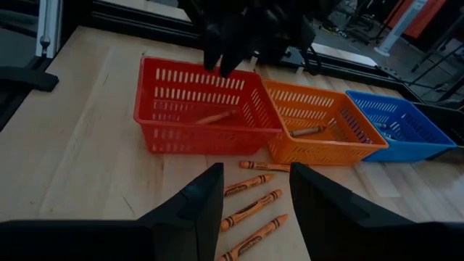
The distance separating the orange crayon located at (257, 206) from the fingertips is 145 mm.
The horizontal offset in the image from the tool tip to the blue basket located at (408, 147) is 237 mm to the right.
The axial distance from the jaws to the red basket located at (184, 94) is 218 mm.
Along the tool axis, the blue basket located at (408, 147) sits beyond the tool tip by 207 mm.
Taken left-right from the claw, the red basket located at (184, 94) is located 78 mm to the left.
